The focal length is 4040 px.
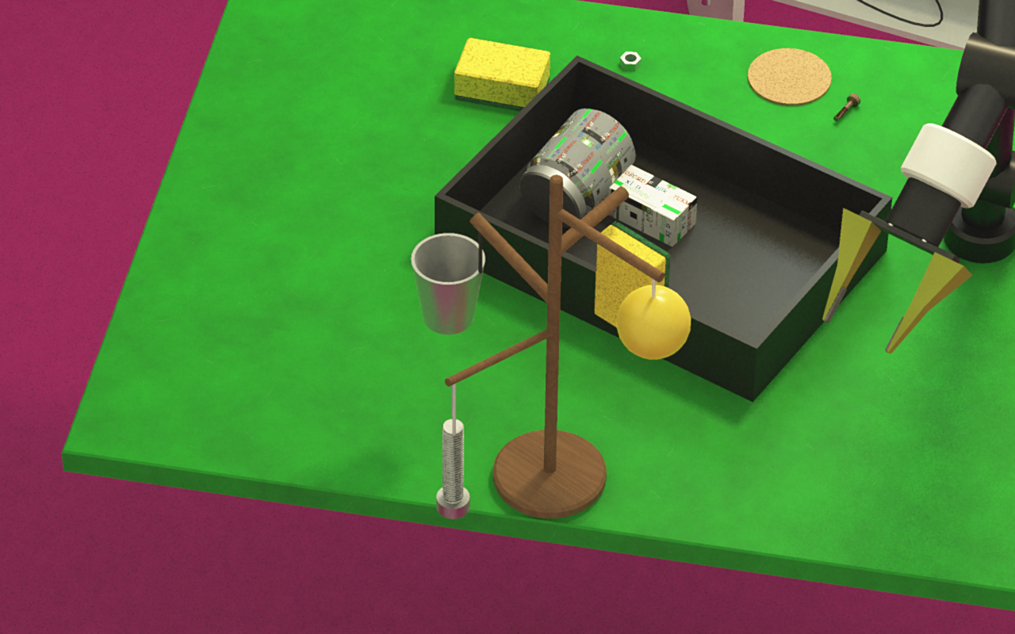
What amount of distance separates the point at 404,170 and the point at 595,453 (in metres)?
0.456

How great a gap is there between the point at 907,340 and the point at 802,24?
151.4cm

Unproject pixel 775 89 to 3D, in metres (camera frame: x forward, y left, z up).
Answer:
(4.285, -0.284, 0.242)

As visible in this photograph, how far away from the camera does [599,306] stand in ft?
12.410

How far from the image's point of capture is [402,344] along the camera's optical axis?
158.12 inches

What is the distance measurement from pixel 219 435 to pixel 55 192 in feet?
4.494

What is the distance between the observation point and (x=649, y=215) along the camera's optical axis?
410.6 cm

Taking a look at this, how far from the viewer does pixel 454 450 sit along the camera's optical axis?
3718mm

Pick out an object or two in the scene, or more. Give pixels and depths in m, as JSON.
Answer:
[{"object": "nut", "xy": [632, 58], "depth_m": 4.317}, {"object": "bolt", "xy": [851, 103], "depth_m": 4.261}]

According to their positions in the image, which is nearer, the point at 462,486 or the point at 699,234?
the point at 462,486

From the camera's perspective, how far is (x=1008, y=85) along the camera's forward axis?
138.86 inches

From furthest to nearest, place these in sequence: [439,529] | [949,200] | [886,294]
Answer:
[439,529], [886,294], [949,200]

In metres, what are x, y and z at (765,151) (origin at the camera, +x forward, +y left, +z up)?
(4.122, -0.263, 0.169)

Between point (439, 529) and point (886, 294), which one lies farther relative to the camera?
point (439, 529)

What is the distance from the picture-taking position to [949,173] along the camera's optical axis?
138.38 inches

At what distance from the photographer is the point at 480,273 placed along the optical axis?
3.786 meters

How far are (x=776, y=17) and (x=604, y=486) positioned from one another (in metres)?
1.733

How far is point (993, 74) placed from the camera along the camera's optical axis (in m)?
3.529
